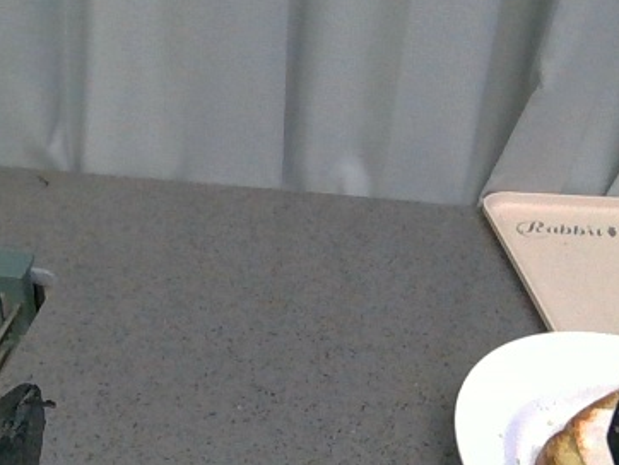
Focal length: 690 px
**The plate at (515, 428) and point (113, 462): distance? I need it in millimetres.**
241

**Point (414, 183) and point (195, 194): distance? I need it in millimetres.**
222

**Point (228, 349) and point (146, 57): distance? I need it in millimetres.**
308

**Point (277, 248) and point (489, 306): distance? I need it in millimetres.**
188

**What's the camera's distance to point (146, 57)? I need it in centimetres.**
64.0

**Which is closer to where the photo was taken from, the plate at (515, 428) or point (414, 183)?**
plate at (515, 428)

